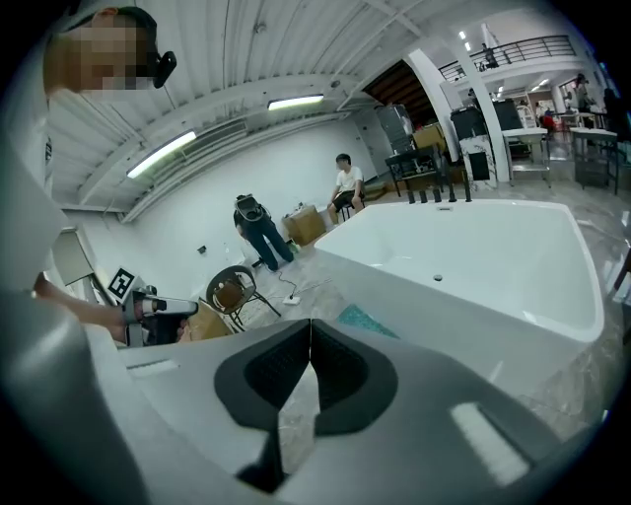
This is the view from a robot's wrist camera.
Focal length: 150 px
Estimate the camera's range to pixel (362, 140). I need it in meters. 3.87 m
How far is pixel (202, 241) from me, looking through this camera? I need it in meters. 2.72 m
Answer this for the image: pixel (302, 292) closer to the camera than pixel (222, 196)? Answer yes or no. Yes
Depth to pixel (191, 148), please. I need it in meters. 1.78 m
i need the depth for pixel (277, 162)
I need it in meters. 3.07 m
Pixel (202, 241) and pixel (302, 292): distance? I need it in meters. 2.54 m
